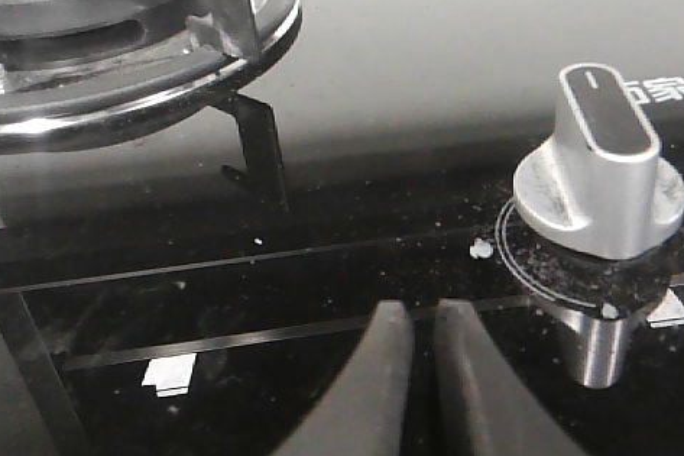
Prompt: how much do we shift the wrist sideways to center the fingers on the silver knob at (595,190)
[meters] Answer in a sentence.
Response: The arm's lateral step to align the jaws with the silver knob at (595,190) is 0.040 m right.

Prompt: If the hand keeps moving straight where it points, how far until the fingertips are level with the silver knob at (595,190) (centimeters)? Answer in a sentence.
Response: The approach-axis offset between the TCP and the silver knob at (595,190) is 5.1 cm.

